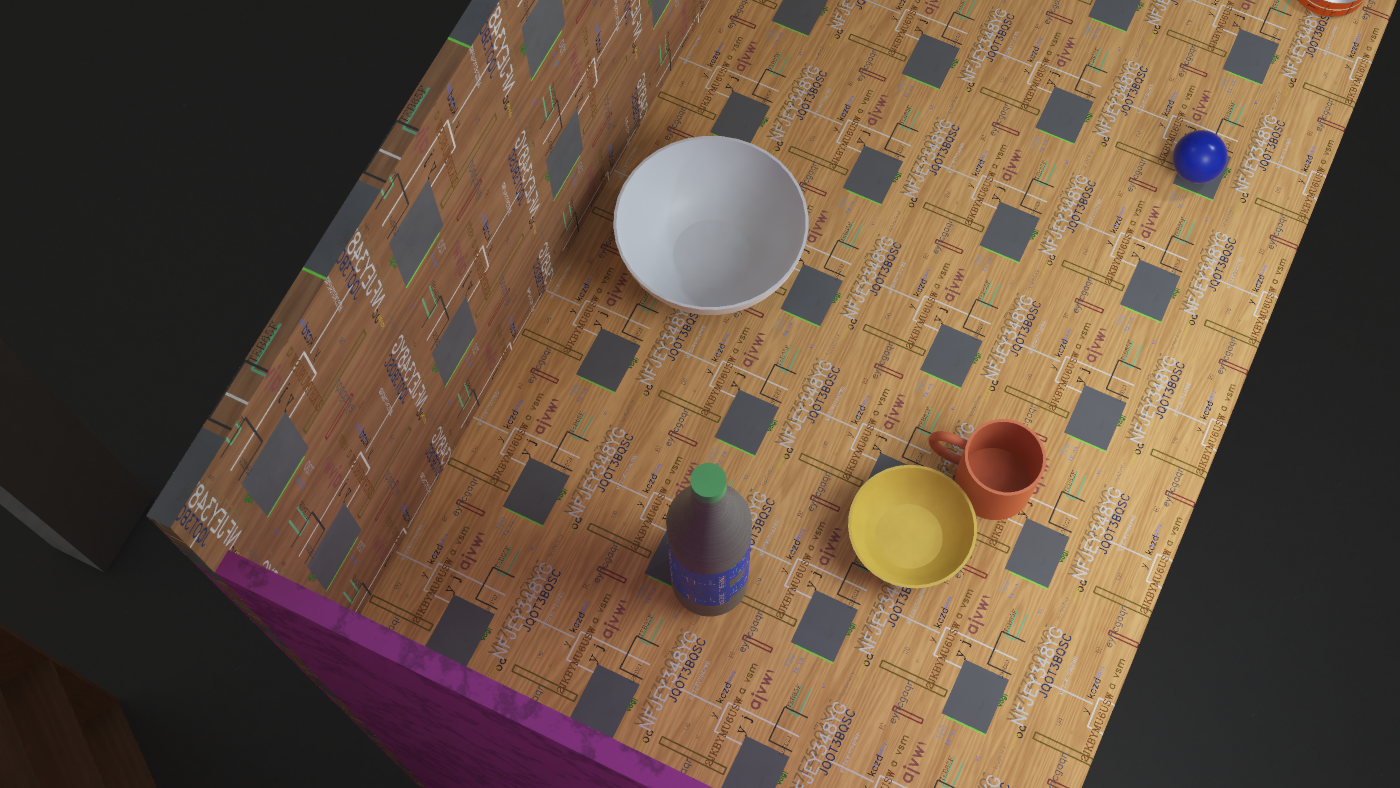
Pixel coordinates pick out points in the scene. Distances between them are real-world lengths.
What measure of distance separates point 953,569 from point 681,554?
0.302 m

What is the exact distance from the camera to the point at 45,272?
2809 millimetres

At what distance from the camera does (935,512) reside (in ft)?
5.631

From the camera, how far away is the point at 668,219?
1.834 meters

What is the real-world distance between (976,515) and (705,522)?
0.367m

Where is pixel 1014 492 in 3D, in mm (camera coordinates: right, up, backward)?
(300, -94, -1648)

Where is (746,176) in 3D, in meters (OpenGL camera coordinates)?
(0.049, 0.229, -1.822)

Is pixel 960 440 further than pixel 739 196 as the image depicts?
No

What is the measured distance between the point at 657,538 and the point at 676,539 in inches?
8.08

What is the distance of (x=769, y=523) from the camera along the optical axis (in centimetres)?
172.0

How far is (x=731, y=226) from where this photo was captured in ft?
6.033

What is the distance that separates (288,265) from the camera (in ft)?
9.220

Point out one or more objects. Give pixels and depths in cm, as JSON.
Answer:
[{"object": "bowl", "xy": [912, 526], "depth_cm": 171.4}, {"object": "mug", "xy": [995, 466], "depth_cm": 173.6}]

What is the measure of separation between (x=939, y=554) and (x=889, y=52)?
1.909 feet

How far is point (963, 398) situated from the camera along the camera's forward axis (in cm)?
176.8

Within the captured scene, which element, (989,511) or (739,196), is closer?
(989,511)

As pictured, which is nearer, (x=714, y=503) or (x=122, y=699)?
(x=714, y=503)

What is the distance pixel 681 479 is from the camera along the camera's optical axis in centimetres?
173.8
